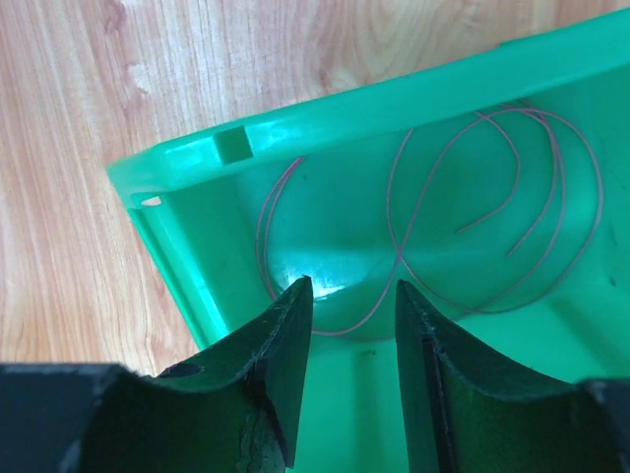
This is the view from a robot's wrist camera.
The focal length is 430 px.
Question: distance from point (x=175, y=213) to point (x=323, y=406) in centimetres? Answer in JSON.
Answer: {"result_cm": 9.5}

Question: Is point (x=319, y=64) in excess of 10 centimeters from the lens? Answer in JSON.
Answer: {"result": true}

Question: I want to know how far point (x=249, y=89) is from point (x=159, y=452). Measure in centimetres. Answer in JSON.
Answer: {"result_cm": 14.3}

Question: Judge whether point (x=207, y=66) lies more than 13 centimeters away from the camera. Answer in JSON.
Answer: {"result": true}

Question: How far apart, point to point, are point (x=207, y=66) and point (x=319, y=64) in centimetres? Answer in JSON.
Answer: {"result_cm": 4.1}

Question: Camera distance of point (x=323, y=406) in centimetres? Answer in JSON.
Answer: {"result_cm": 16.9}

